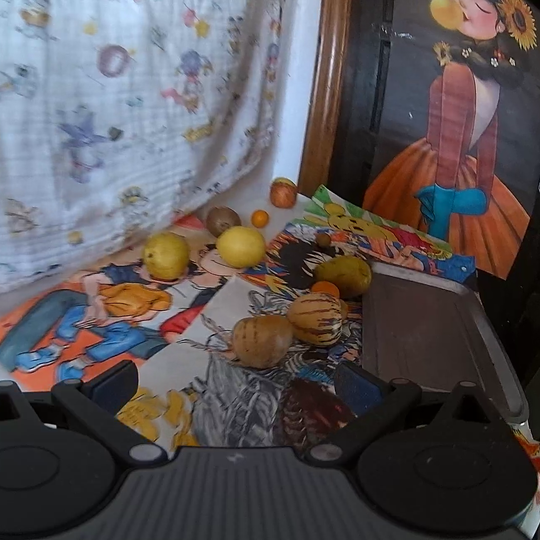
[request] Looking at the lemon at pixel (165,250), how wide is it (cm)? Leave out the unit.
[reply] 5.2
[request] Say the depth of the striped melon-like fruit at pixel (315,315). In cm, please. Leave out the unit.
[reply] 25.7
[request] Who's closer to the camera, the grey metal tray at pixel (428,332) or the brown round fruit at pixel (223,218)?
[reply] grey metal tray
